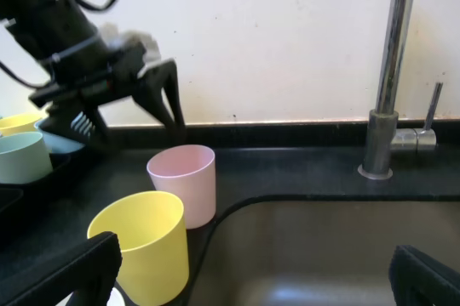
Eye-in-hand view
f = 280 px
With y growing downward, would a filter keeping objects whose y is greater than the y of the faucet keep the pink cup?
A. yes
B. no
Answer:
A
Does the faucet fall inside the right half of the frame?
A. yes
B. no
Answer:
A
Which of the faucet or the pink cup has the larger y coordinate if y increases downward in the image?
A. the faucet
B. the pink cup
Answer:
B
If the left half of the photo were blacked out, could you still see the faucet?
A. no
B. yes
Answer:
B
